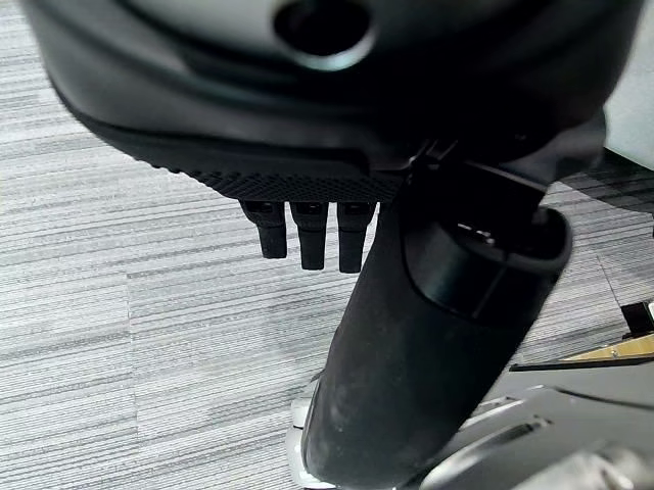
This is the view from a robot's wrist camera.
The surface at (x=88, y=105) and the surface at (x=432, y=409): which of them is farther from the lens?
the surface at (x=432, y=409)

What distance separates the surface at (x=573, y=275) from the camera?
621 millimeters

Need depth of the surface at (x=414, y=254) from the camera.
80 millimeters

